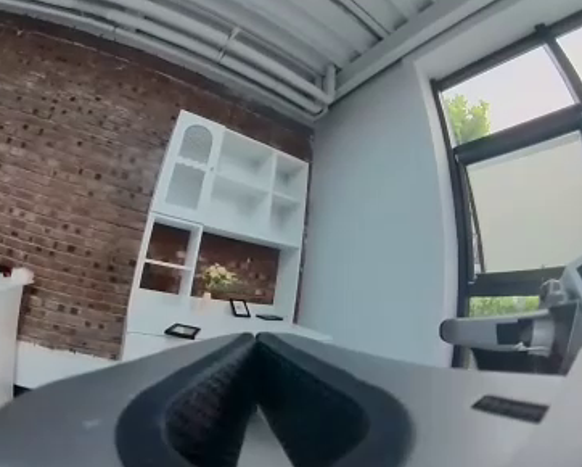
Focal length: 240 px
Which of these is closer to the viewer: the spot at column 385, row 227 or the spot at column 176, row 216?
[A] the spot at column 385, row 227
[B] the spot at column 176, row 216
B
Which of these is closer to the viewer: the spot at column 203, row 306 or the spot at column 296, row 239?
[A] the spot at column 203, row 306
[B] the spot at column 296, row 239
A
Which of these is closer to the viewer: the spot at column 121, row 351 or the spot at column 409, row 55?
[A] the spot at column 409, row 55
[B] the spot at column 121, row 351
B
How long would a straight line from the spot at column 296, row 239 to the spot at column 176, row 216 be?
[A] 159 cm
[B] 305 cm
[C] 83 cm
C
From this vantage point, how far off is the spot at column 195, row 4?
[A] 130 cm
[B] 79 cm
A
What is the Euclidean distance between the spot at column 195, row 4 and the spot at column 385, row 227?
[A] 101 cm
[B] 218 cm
B
